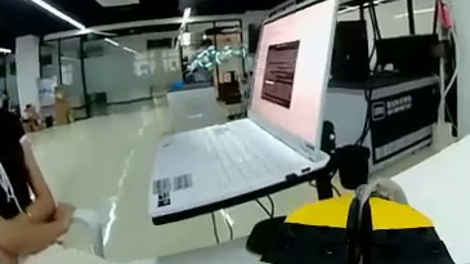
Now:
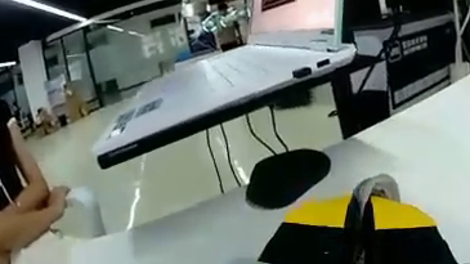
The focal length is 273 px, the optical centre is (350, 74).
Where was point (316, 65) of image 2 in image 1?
[300, 171]
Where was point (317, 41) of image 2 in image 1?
[303, 149]
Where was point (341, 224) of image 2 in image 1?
on the gripper
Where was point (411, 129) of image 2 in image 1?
hidden
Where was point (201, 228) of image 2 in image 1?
out of view
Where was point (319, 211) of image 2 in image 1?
on the gripper
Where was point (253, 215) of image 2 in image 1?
[251, 258]
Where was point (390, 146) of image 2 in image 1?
hidden
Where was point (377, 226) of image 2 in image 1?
on the gripper
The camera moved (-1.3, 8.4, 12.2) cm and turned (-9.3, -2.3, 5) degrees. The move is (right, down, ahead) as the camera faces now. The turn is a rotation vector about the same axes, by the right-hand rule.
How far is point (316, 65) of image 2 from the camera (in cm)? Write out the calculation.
In image 1: (300, 171)
Lens distortion: too large to triangulate
Depth ≈ 23.9 cm
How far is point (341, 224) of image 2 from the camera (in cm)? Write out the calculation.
In image 1: it moves with the camera, so can't triangulate
Depth ≈ 8.3 cm
